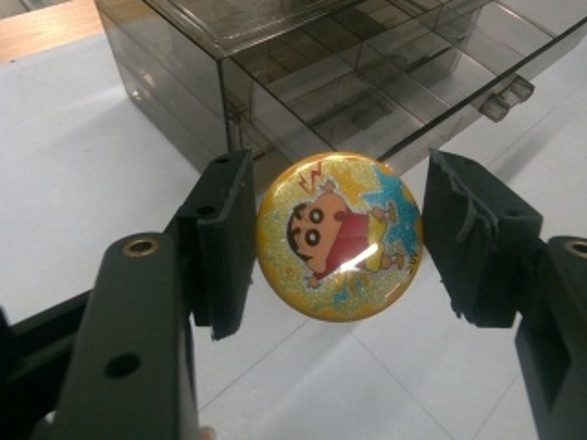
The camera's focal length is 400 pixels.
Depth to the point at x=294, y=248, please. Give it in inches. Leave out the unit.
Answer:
3.7
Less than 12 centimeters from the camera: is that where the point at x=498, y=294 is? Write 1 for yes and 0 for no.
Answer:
1
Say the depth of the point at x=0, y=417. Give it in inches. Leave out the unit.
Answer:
2.4
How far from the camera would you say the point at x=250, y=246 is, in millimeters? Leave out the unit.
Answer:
97
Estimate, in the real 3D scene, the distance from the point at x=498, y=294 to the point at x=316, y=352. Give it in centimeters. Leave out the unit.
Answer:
13.4
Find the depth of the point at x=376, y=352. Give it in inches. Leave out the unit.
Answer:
7.9
